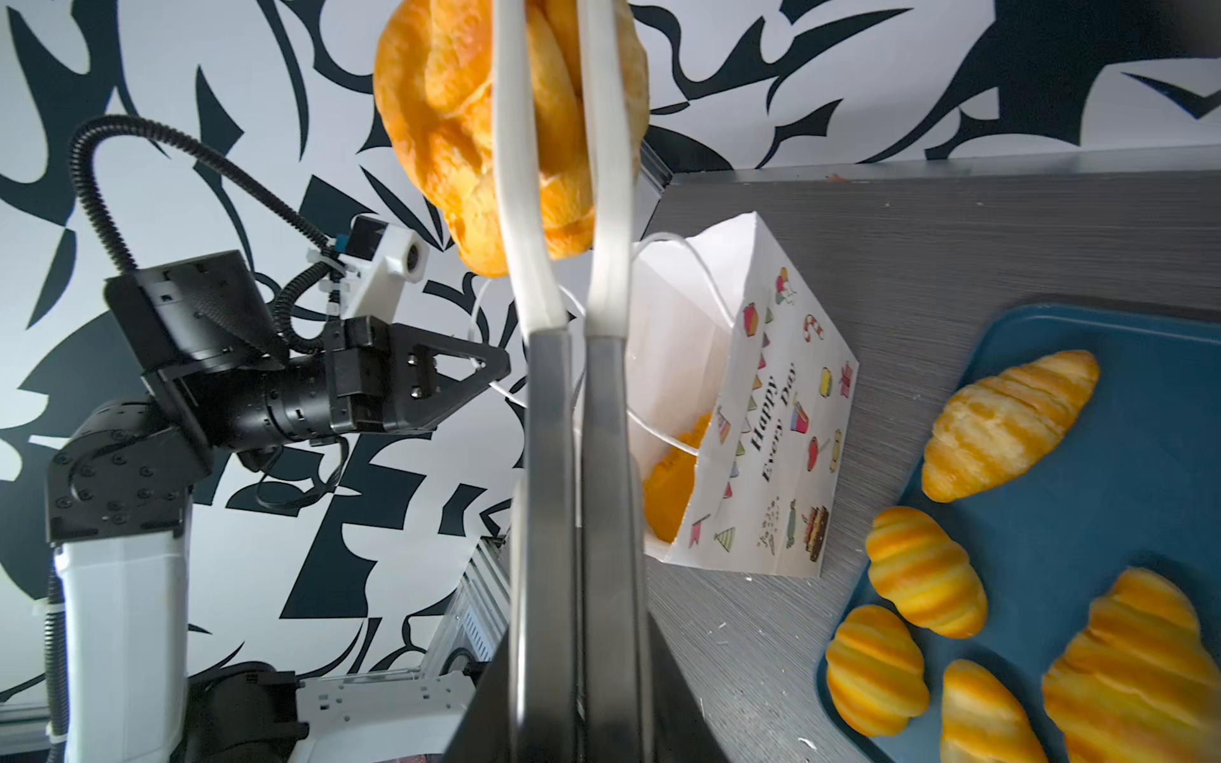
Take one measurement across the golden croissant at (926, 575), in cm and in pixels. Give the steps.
Actual size ≈ 6.6 cm
Opposite edges: (896, 607), (957, 544)
Size in pixels = √((957 - 896)² + (607 - 544)²) = 88 px
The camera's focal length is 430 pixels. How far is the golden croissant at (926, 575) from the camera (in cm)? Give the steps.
Distance = focal length · actual size / size in pixels = 430 · 6.6 / 88 = 32.2 cm
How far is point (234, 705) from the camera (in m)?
0.353
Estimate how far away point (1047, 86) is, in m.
0.346
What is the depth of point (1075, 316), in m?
0.347
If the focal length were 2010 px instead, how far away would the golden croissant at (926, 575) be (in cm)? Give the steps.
Distance = focal length · actual size / size in pixels = 2010 · 6.6 / 88 = 150.8 cm
